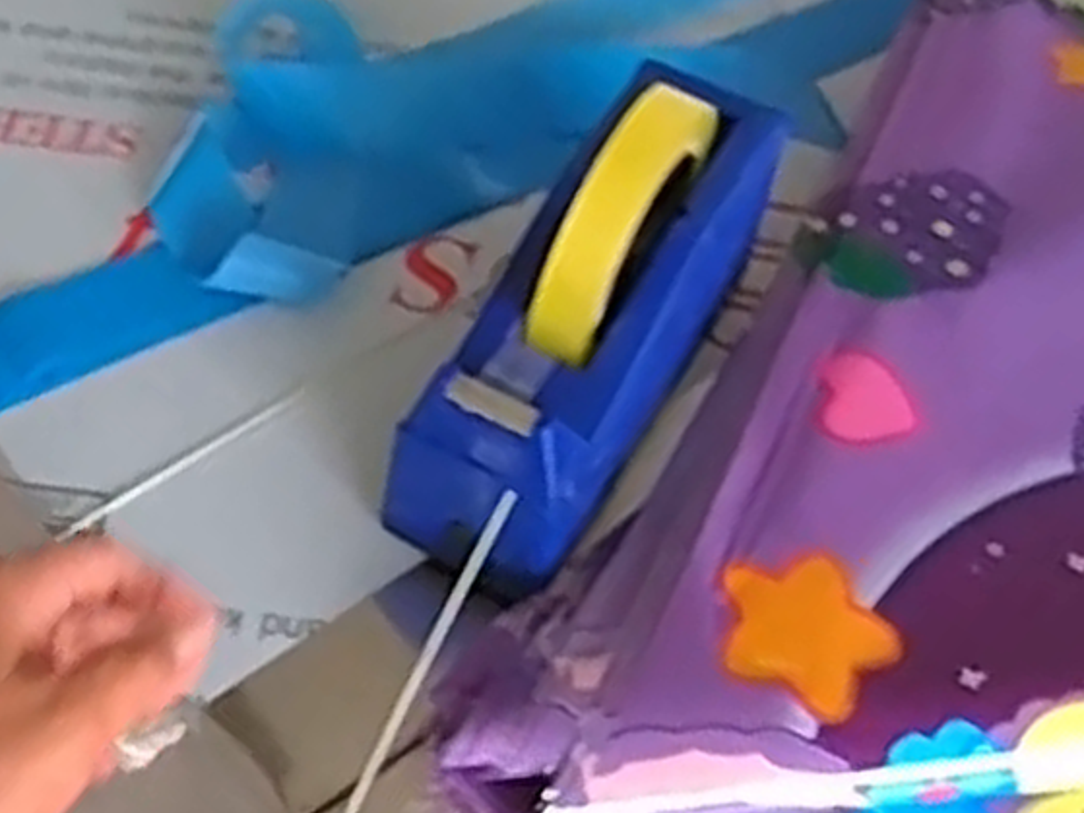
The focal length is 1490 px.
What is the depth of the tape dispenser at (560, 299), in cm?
56.5
